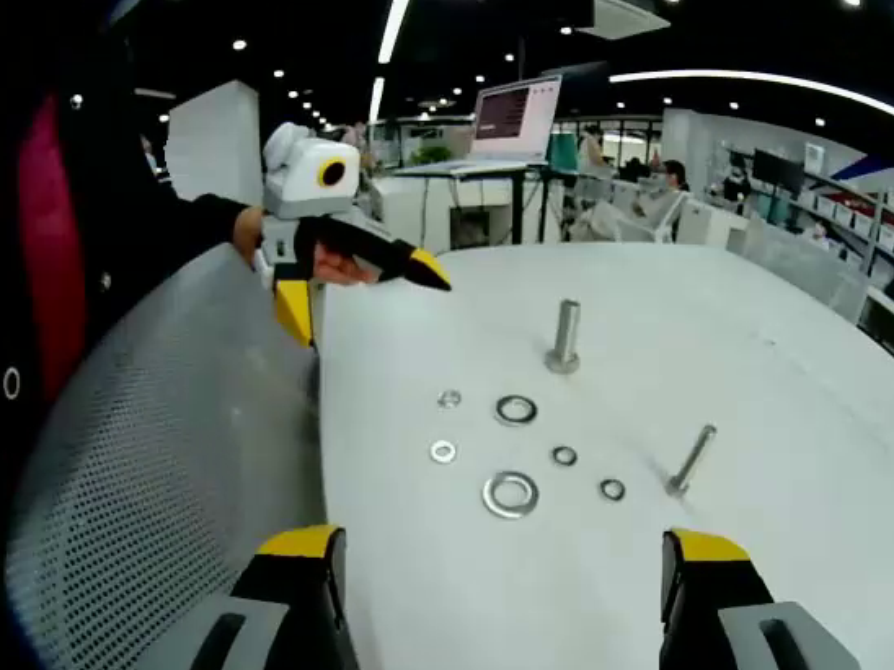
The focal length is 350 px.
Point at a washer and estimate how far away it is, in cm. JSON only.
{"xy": [503, 480], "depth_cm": 22.3}
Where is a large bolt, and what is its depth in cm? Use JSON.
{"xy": [562, 359], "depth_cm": 31.4}
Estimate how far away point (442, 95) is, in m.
3.89
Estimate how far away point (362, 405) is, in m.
0.28
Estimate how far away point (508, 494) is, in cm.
21.4
